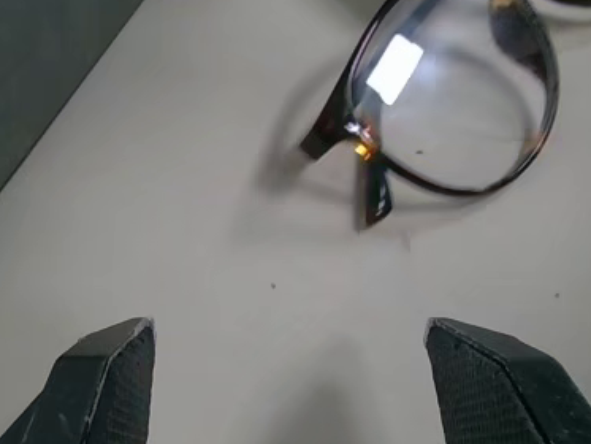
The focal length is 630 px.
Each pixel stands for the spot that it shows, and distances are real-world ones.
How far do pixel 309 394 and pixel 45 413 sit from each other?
67 mm

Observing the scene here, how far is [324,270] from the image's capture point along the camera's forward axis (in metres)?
0.140

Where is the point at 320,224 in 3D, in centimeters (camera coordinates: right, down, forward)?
(0.6, 0.1, 14.6)

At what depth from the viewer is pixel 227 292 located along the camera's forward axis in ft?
0.450

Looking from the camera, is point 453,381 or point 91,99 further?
point 91,99

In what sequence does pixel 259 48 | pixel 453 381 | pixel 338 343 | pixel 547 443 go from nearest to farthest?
pixel 547 443 → pixel 453 381 → pixel 338 343 → pixel 259 48

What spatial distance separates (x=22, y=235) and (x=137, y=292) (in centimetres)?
3.3

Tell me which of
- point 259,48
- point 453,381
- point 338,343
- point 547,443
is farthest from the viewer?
point 259,48

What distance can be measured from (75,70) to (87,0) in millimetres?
17

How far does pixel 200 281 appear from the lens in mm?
139

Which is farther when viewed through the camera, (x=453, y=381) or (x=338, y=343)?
(x=338, y=343)

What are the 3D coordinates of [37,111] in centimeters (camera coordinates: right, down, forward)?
(-6.4, -2.7, 15.2)

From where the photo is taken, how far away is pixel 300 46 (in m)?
0.172

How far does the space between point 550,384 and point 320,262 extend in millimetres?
70

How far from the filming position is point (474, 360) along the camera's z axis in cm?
8.9

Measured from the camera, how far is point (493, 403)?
3.17 inches

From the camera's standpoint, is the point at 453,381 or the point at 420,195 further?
the point at 420,195

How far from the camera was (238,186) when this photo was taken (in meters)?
0.151

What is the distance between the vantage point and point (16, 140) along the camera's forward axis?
14.8 centimetres

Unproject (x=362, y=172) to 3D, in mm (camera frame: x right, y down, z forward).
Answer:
(15, -12, 153)

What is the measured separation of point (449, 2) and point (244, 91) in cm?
5.9

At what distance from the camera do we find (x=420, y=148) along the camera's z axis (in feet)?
0.513
